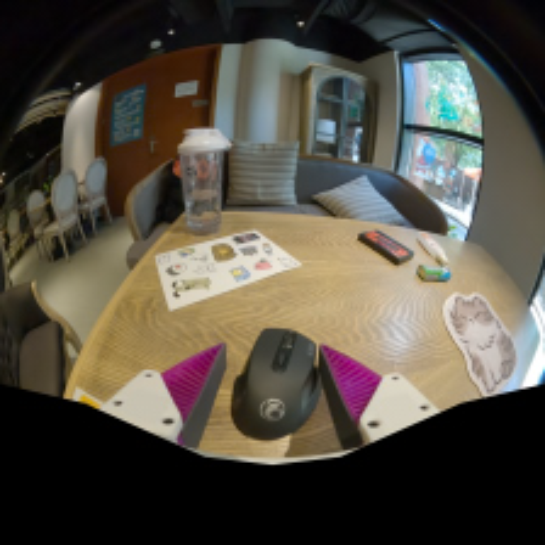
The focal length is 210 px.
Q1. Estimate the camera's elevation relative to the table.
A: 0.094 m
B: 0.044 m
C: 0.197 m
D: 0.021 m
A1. C

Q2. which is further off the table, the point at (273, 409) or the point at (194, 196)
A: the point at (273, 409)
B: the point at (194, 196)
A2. B

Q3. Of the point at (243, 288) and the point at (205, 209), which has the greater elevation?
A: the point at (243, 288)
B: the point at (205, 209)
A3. B

